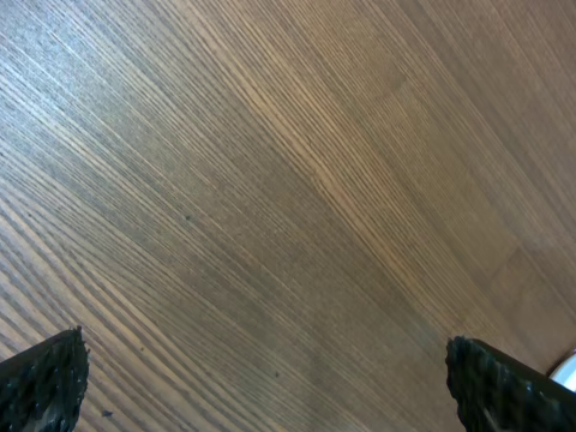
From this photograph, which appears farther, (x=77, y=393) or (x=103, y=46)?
(x=103, y=46)

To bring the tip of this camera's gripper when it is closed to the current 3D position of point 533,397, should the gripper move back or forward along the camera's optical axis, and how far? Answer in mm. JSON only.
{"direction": "back", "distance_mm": 25}

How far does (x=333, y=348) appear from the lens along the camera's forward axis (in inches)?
9.76

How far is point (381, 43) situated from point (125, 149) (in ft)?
0.57

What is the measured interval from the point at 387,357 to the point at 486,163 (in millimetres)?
160

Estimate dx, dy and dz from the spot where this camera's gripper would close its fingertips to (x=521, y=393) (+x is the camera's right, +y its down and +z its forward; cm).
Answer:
(4.7, -0.1, -2.2)

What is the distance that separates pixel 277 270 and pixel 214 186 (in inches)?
2.44

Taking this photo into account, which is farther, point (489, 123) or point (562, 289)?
point (562, 289)

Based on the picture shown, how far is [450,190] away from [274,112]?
142mm

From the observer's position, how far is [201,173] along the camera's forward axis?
212 millimetres

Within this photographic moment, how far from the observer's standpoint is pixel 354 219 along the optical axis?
0.824 ft

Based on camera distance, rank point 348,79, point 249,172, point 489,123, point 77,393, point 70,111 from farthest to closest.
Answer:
1. point 489,123
2. point 348,79
3. point 249,172
4. point 70,111
5. point 77,393

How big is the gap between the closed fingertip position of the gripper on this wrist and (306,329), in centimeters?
15.0

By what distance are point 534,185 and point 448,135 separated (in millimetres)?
97

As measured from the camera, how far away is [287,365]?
236 mm

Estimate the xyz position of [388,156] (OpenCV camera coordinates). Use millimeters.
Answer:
(66, -39, 259)

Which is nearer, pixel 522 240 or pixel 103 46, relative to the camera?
pixel 103 46

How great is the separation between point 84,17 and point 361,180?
17.8 cm

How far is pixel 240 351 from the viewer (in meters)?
0.23

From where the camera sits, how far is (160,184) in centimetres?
20.4

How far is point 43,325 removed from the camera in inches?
7.32

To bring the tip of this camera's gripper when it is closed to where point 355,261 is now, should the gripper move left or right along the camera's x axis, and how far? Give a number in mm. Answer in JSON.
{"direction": "right", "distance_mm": 47}

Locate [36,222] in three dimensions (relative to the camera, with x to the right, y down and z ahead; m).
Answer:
(-0.121, 0.003, 0.183)

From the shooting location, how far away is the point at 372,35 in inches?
9.92

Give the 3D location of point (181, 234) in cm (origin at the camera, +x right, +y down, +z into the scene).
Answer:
(-5.8, 1.0, 21.0)

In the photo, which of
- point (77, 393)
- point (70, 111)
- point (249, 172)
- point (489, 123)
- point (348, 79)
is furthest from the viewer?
point (489, 123)

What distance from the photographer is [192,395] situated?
21.5cm
